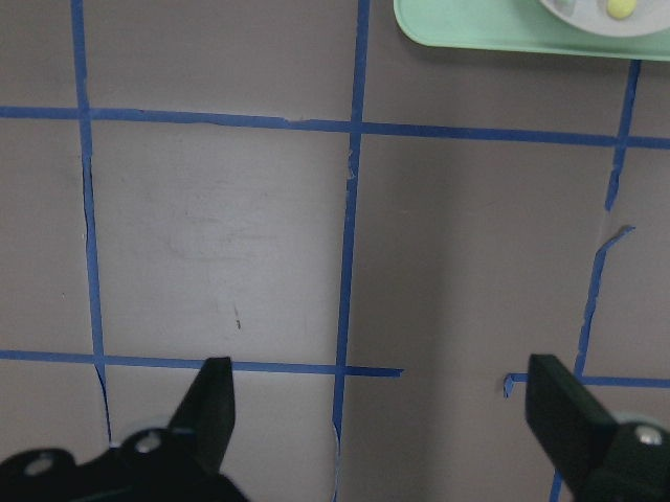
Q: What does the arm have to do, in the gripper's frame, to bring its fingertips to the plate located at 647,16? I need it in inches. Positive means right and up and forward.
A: (+9.3, +7.0, +11.6)
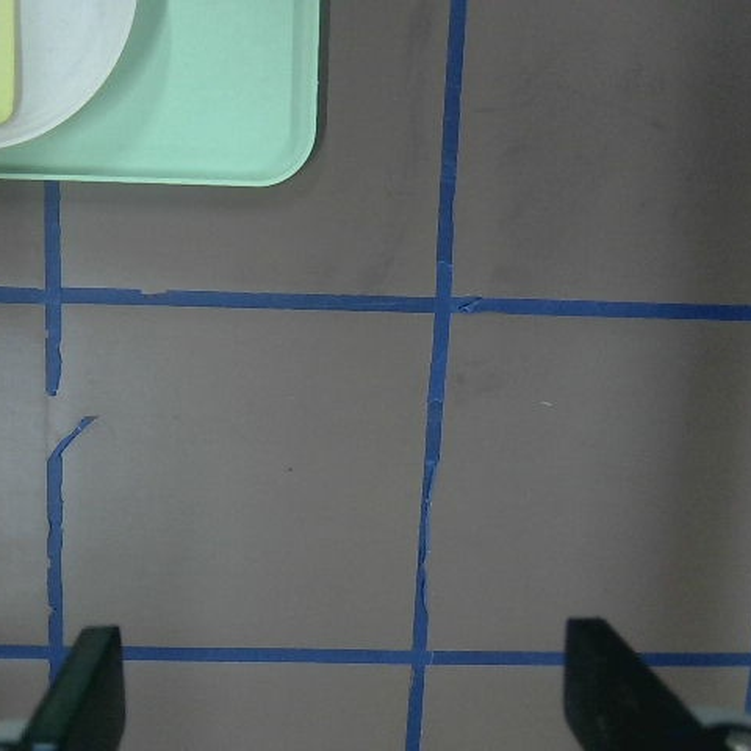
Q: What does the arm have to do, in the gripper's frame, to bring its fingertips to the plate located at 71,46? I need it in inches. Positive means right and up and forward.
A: (-5.5, +8.8, +11.4)
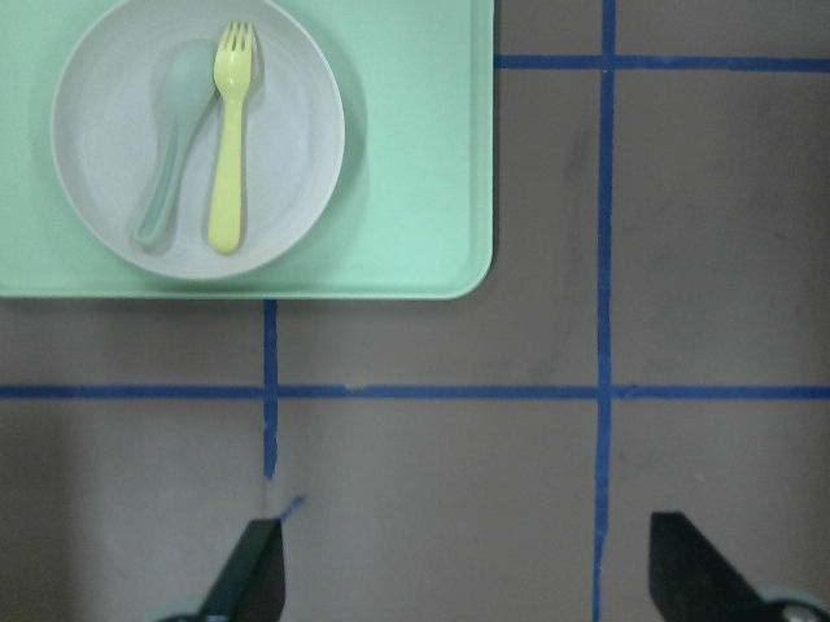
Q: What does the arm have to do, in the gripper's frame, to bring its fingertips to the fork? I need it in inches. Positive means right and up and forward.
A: (-5.5, +8.2, +10.7)
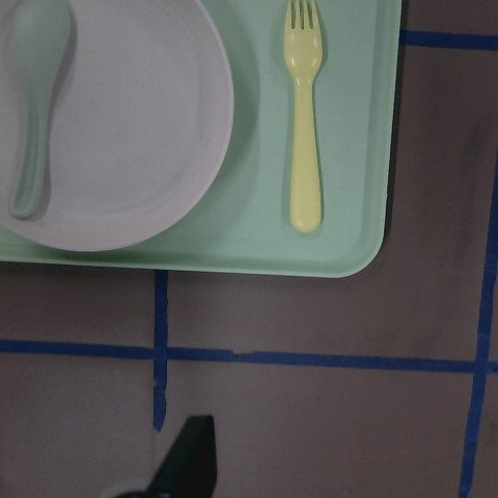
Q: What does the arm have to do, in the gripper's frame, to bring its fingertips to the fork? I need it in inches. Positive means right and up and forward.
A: (-1.0, +7.1, +7.1)
